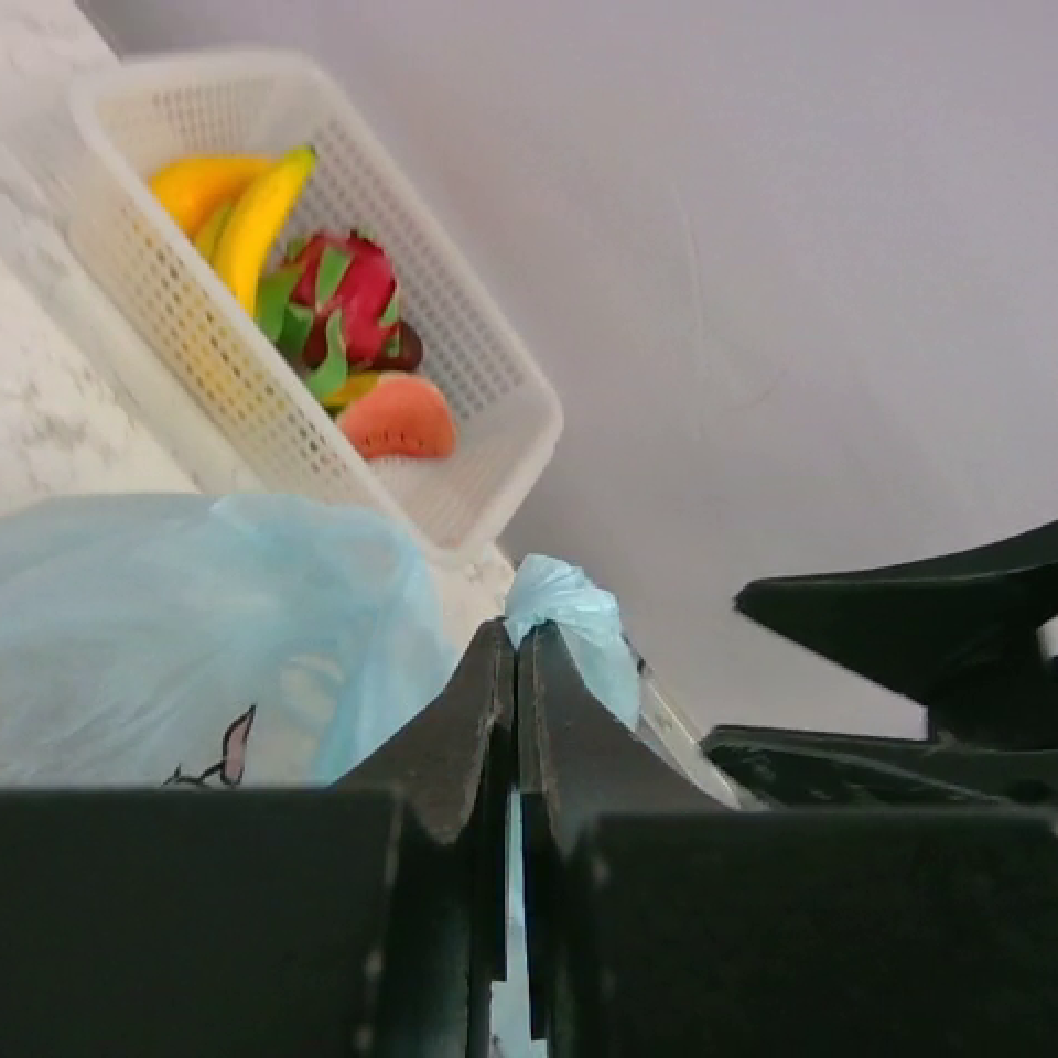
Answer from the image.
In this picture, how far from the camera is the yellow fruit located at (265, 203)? 0.528 meters
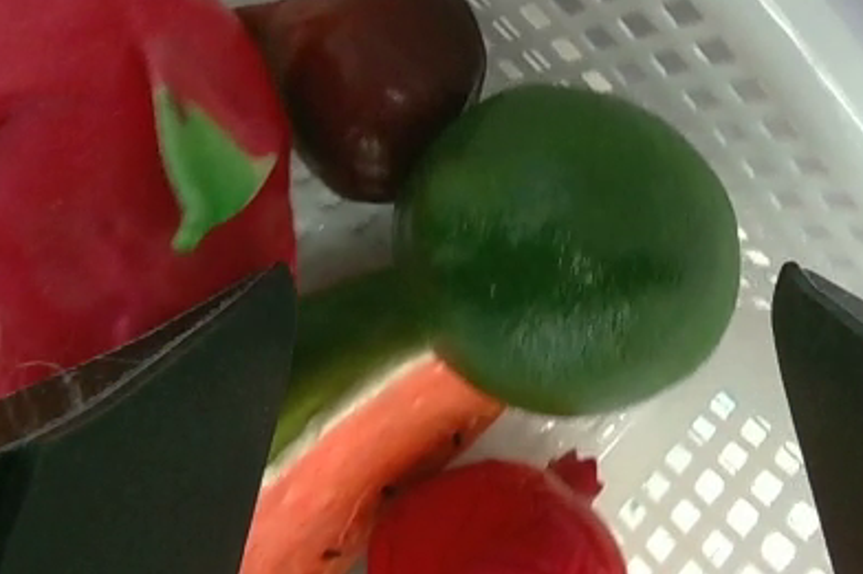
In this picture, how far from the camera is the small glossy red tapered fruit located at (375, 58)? 0.171 meters
